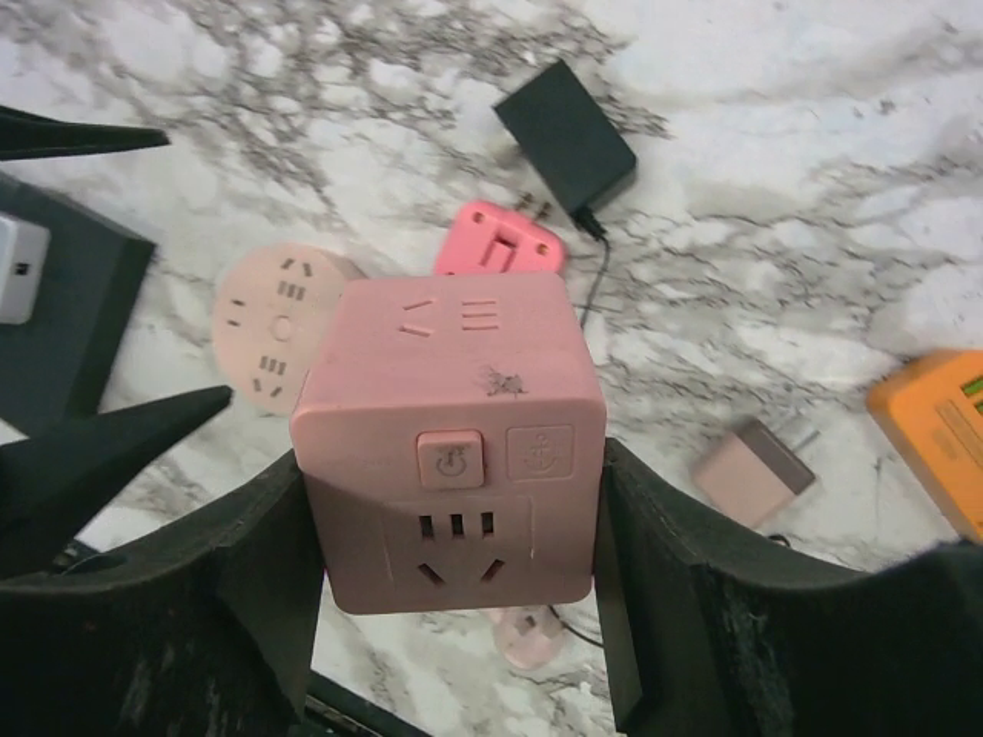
1. Give three numbers, x, y, z, in cm: the position of the pink cube socket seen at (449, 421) relative to the camera, with axes x right, y down, z forward.
(-0.9, 0.9, 11.0)
2. Compute the position of the black adapter relative to the camera in cm. Axis convention: x right, y down, z forward.
(3.7, -11.9, 30.4)
3. Using the camera axes x right, y down, z forward, what are the x, y, z coordinates of the round pale pink socket hub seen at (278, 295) in cm?
(-12.7, -4.5, 35.2)
